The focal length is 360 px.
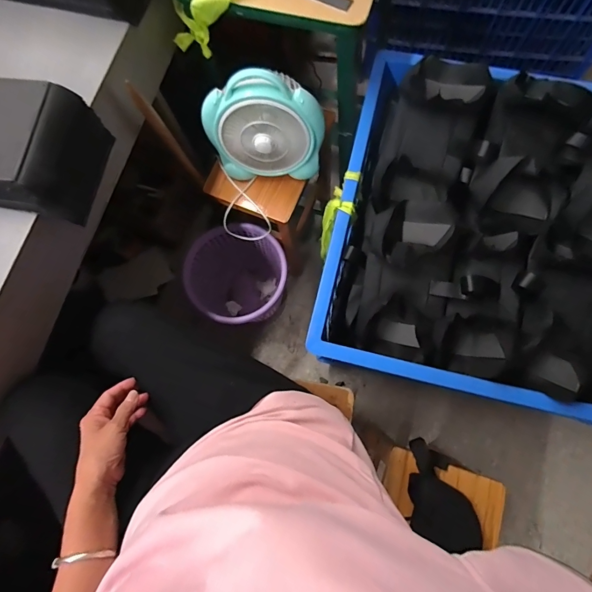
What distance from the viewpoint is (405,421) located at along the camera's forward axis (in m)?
1.109

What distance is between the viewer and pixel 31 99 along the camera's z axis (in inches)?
19.18

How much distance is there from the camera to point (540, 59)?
3.807 feet

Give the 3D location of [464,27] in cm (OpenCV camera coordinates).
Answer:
(56.0, -88.7, 114.0)

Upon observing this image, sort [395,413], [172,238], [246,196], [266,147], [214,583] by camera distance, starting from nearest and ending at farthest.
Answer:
[214,583] < [266,147] < [246,196] < [172,238] < [395,413]

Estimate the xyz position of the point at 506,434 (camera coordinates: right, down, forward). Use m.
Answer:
(0.621, 0.404, 1.028)

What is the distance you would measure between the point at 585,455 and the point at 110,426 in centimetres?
122.1

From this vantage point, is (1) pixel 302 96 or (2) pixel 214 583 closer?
(2) pixel 214 583

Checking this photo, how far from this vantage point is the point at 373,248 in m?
0.612

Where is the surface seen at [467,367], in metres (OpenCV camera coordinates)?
(0.288, 0.120, 0.588)

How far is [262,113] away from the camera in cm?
71.4

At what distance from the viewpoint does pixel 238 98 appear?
66.9 cm

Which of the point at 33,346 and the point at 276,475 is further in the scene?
the point at 33,346

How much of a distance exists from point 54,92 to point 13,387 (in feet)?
1.397

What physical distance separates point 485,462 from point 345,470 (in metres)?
0.884

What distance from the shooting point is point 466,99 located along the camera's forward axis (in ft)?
1.954

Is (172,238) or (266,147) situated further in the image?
(172,238)

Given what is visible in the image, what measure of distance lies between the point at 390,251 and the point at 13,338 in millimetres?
589

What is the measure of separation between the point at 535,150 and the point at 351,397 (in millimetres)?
532

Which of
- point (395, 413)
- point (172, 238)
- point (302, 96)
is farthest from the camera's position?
point (395, 413)

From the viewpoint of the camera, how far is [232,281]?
1.195m

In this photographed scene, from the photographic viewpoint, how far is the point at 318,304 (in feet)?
2.006

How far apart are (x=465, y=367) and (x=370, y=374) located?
554 mm
